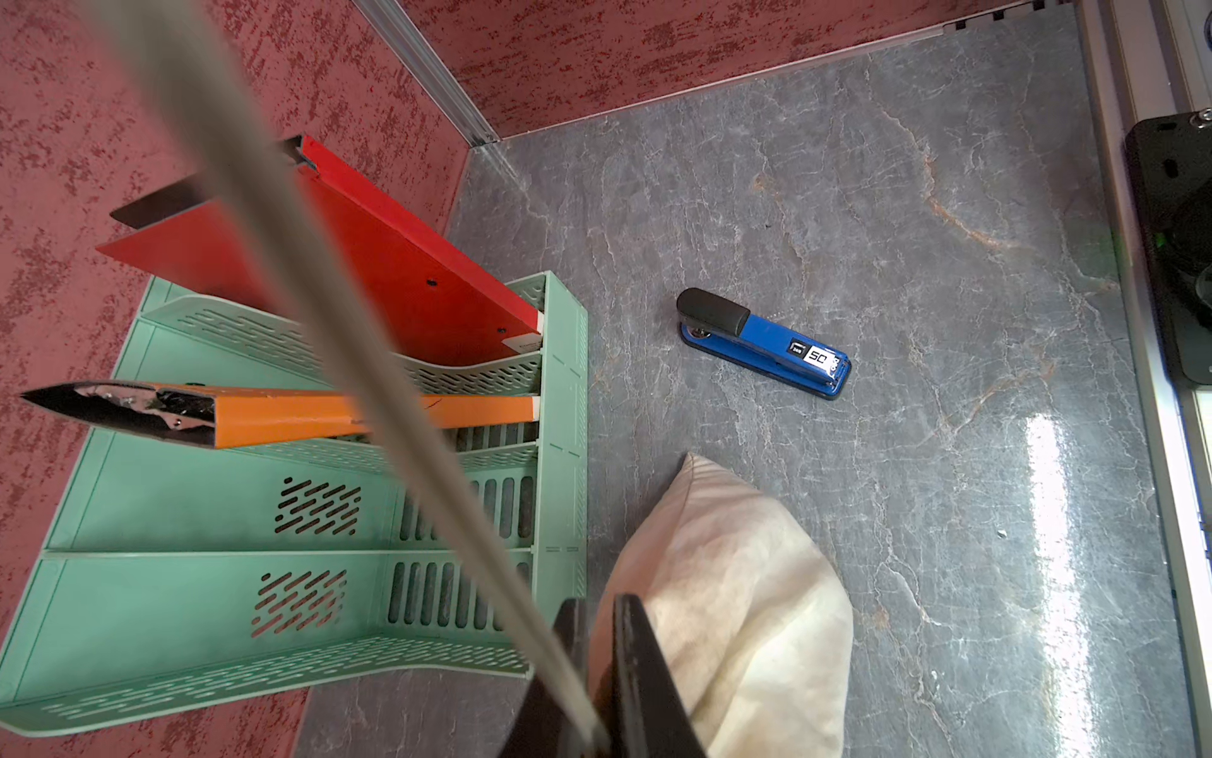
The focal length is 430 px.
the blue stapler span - 14.6 centimeters
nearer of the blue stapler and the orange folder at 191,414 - The orange folder
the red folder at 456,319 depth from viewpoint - 36.3 centimeters
